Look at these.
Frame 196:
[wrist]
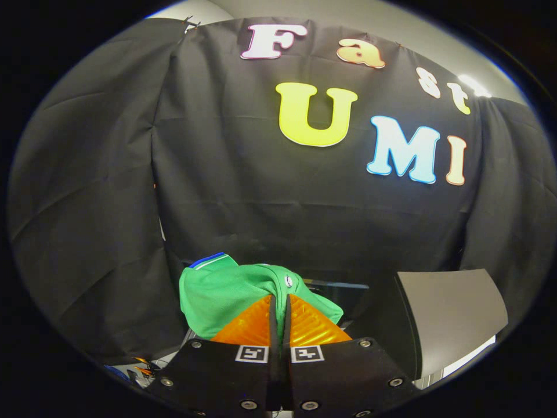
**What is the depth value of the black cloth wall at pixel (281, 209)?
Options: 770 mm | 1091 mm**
770 mm

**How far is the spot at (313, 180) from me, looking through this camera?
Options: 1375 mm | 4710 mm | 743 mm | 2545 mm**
743 mm

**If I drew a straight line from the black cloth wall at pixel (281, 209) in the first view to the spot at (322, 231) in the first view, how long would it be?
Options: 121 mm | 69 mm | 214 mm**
214 mm

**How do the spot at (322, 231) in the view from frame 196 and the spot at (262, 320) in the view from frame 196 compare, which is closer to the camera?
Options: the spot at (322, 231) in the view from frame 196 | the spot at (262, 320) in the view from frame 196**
the spot at (262, 320) in the view from frame 196

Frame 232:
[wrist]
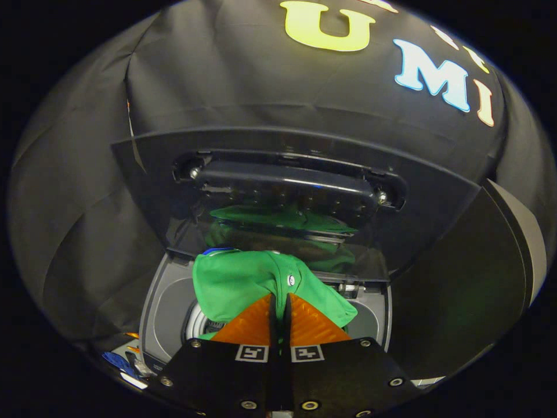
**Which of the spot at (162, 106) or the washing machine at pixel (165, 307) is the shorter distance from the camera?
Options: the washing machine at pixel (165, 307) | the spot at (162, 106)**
the washing machine at pixel (165, 307)

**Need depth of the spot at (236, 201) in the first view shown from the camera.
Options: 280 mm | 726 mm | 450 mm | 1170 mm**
726 mm

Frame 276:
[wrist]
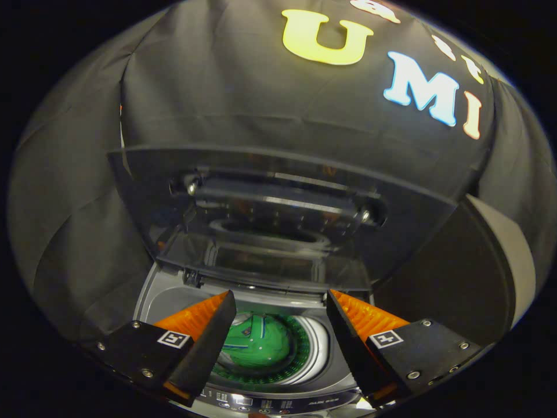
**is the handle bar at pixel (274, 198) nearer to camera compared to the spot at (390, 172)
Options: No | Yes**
Yes

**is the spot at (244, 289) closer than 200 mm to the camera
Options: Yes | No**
No

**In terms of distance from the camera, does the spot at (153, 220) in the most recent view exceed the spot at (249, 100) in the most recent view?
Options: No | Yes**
No

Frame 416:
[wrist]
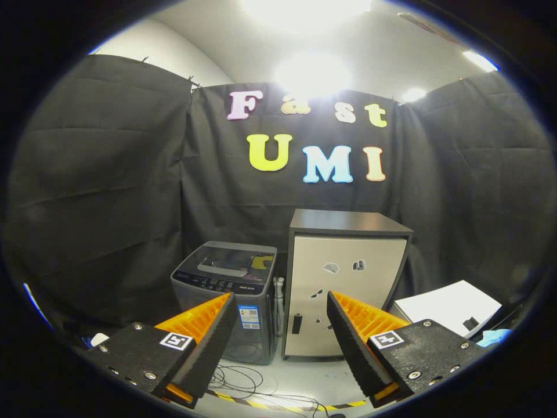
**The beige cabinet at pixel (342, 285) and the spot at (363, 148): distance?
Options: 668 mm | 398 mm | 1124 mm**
1124 mm

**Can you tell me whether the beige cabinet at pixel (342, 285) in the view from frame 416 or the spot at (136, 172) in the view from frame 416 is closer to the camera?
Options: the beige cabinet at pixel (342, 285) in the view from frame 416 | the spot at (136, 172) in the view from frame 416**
the beige cabinet at pixel (342, 285) in the view from frame 416

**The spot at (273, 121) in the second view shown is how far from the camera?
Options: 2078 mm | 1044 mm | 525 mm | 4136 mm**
525 mm

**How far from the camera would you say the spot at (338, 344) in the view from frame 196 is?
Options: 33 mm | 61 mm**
61 mm

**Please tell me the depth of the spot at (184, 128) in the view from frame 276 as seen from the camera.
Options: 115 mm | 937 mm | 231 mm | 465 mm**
465 mm

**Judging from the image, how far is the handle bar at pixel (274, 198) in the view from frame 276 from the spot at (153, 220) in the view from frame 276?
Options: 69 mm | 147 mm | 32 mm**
147 mm

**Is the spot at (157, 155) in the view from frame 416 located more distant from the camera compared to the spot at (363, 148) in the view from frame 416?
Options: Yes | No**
No

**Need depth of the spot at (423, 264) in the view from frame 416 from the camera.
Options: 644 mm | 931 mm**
931 mm

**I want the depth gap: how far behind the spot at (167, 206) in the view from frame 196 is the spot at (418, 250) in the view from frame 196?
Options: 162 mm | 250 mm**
162 mm

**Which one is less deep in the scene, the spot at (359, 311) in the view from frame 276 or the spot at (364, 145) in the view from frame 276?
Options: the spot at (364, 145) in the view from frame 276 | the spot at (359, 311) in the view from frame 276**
the spot at (359, 311) in the view from frame 276

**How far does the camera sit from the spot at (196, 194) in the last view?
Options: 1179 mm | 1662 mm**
1179 mm

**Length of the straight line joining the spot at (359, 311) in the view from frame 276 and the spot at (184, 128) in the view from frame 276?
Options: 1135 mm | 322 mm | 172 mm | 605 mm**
605 mm

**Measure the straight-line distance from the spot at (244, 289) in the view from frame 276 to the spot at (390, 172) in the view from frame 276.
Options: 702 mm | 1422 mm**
702 mm

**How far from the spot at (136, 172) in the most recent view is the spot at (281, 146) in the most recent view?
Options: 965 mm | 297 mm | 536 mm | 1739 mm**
965 mm

